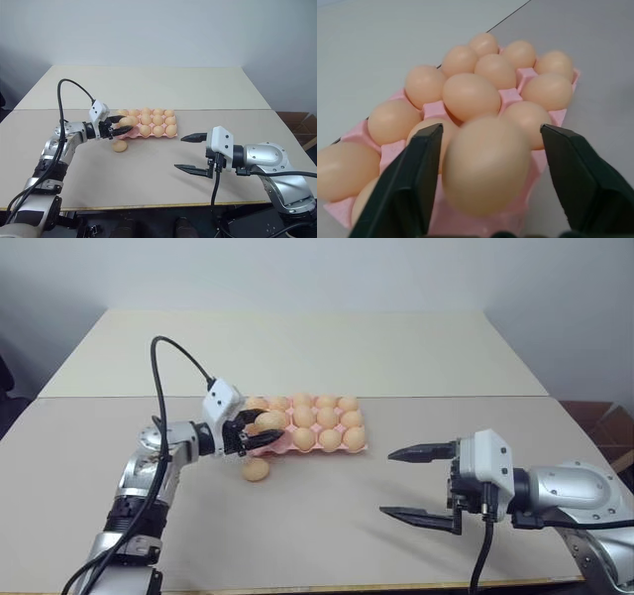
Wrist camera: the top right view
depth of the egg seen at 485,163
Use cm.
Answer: I'd say 8.2 centimeters.
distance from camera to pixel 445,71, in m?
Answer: Roughly 0.205 meters.
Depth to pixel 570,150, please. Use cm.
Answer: About 7.5 centimeters from the camera.
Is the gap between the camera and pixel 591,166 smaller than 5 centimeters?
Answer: No
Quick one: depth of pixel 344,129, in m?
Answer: Pixel 344,129 sits about 0.192 meters away.
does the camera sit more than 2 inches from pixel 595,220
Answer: Yes
